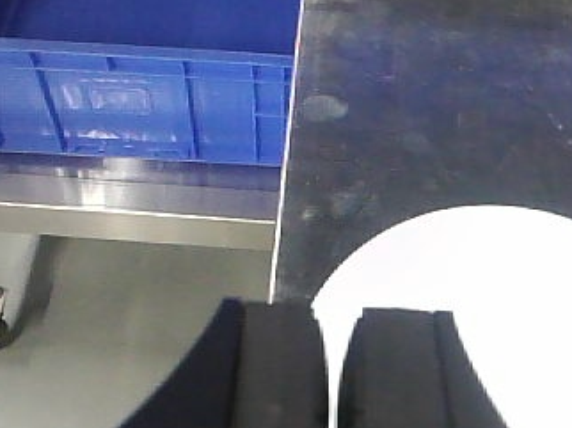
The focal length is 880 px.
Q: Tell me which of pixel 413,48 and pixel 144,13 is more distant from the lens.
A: Pixel 144,13
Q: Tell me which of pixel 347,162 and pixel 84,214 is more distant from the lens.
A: Pixel 84,214
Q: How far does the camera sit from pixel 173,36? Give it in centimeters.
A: Around 104.0 cm
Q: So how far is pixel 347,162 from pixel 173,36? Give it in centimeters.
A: Around 65.0 cm
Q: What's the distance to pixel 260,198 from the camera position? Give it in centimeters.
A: Around 90.5 cm
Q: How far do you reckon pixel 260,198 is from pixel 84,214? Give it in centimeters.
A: Around 17.9 cm
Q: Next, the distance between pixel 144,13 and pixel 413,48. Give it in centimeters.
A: Around 64.8 cm
